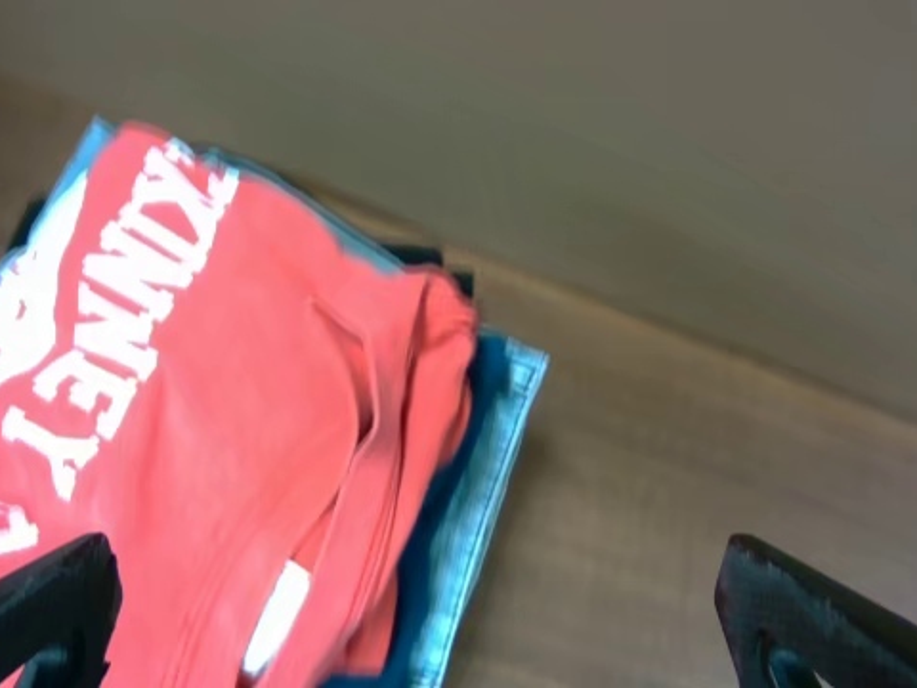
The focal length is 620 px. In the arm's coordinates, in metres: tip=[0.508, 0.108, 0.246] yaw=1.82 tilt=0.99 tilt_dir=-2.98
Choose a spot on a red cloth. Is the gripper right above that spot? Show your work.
Red cloth: at (234, 385)
Spot straight below the gripper: (362, 645)
Gap right in the image ≈ -0.054 m
Gap up in the image ≈ 0.083 m
Image right, in the arm's axes = (cos(yaw), sin(yaw)) = (cos(1.82), sin(1.82)) = (-0.247, 0.969)
Image up, in the arm's axes = (-sin(yaw), cos(yaw)) = (-0.969, -0.247)
Move = gap right · image right + gap up · image up = -0.054 · (-0.247, 0.969) + 0.083 · (-0.969, -0.247) = (-0.067, -0.073) m
Target = tip + move = (0.508, 0.108) + (-0.067, -0.073) = (0.441, 0.035) m
Length of the move = √((-0.067)² + (-0.073)²) = 0.099 m
Lined up (within 0.02 m)? 0.099 ≥ 0.02, so no
